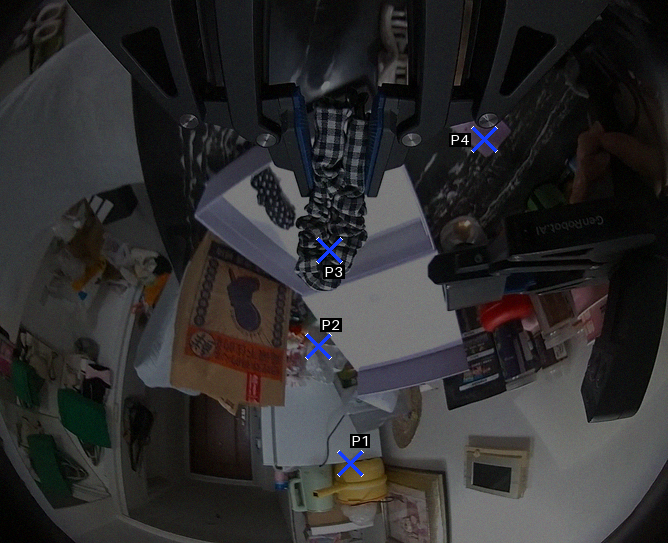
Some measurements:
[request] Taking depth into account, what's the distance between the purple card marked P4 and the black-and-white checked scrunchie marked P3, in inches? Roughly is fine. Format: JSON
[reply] {"result_in": 10}
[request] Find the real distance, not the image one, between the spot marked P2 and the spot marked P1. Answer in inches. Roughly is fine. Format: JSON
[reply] {"result_in": 28}
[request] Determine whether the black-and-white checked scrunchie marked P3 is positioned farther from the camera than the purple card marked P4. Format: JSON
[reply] {"result": false}
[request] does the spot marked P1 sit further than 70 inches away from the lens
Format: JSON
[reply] {"result": false}
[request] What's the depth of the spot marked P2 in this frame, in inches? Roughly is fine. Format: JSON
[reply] {"result_in": 21}
